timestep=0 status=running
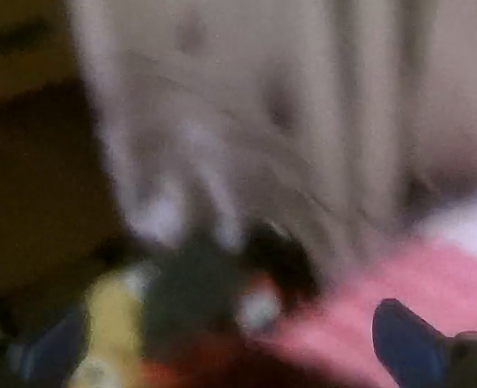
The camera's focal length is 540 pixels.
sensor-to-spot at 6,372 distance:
8cm
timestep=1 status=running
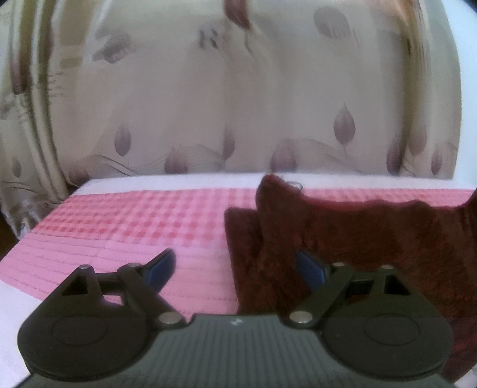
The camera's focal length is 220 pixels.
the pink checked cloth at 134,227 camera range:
32cm
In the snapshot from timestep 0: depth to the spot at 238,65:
60cm
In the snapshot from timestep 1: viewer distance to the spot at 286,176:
46cm
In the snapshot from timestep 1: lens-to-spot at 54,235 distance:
30cm
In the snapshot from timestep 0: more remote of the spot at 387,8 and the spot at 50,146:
The spot at 50,146
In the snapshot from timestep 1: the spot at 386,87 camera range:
36cm
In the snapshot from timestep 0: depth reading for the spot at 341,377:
25cm
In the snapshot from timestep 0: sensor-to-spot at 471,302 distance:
29cm
